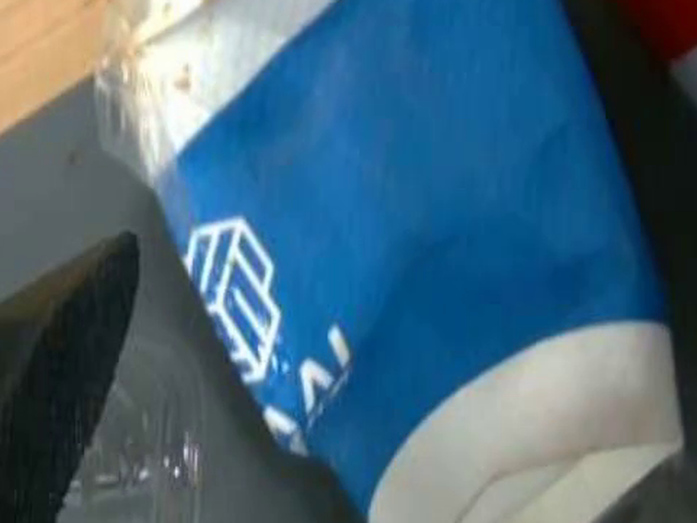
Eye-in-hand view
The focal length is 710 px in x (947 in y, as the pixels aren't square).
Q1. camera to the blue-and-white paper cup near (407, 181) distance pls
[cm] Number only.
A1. 13.7

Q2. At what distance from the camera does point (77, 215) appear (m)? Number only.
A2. 0.214

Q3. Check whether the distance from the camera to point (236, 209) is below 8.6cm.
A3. no

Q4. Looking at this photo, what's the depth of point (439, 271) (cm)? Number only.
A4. 13.0

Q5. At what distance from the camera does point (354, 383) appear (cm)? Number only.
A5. 13.4

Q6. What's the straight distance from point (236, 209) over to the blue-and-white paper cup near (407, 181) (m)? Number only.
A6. 0.037

